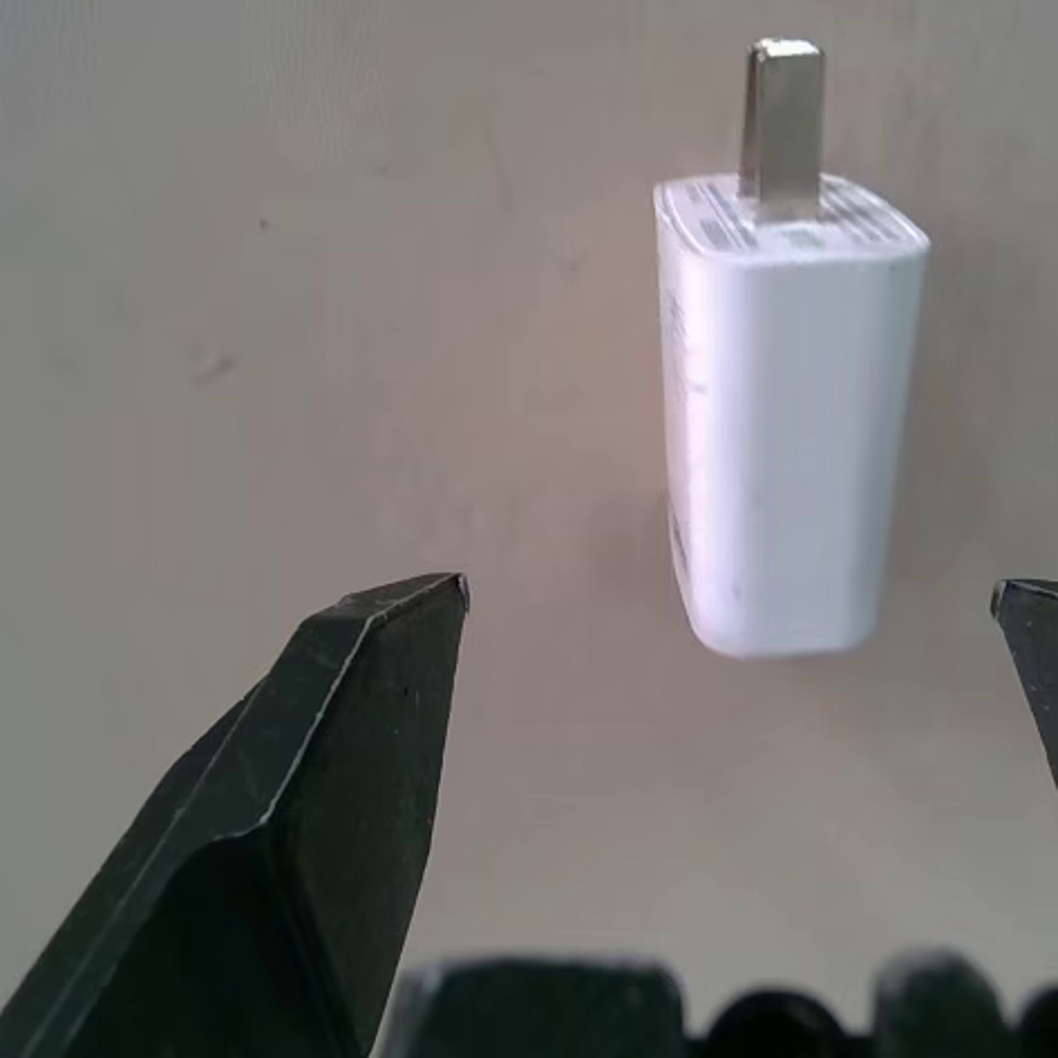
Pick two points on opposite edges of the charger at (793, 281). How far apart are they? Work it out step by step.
Real size ~ 7.4 cm
Edge pixels: (782, 38), (812, 654)
Apparent size = sqrt((812 - 782)**2 + (654 - 38)**2) = 617 px
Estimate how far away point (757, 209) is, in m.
0.102
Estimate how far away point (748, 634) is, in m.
0.113
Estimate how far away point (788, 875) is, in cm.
17.5
